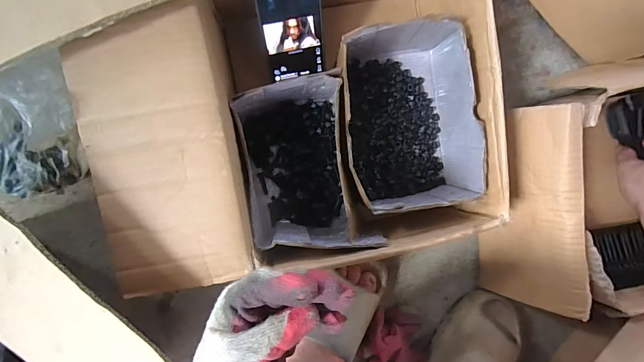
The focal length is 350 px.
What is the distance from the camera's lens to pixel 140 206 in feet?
1.138

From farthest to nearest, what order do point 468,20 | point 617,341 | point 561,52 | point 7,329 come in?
point 561,52 → point 617,341 → point 468,20 → point 7,329

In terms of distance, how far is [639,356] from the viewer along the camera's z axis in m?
0.425

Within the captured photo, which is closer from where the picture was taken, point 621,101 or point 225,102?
point 225,102

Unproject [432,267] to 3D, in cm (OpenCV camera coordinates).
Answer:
(17.0, 13.3, 53.1)

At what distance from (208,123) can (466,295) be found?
452 millimetres

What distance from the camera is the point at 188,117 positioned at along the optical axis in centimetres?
33.9

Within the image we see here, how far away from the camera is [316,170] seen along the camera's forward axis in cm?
46.8

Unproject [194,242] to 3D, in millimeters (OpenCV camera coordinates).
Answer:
(-128, 62, 349)

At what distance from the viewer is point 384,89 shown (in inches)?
18.27

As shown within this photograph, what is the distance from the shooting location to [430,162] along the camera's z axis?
49.0 centimetres

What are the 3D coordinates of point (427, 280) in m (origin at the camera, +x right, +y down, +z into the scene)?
(0.163, 0.152, 0.533)

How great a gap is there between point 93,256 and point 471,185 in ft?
1.735

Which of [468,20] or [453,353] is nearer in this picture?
[468,20]

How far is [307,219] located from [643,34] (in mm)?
507

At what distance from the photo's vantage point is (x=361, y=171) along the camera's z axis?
45.1cm

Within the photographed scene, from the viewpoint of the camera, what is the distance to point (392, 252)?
1.234 ft

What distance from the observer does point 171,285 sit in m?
0.356

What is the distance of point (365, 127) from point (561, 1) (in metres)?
0.334

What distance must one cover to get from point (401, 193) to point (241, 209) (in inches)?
8.96

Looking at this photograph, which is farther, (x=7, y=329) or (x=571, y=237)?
(x=571, y=237)

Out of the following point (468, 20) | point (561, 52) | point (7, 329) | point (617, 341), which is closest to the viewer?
point (7, 329)

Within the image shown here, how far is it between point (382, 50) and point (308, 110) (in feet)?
0.440
